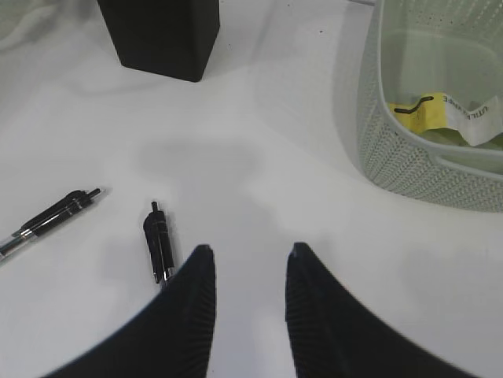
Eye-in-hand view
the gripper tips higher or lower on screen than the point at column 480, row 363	Higher
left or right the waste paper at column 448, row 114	Right
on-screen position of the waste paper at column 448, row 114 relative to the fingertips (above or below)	Above
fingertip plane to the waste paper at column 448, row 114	7.3 inches
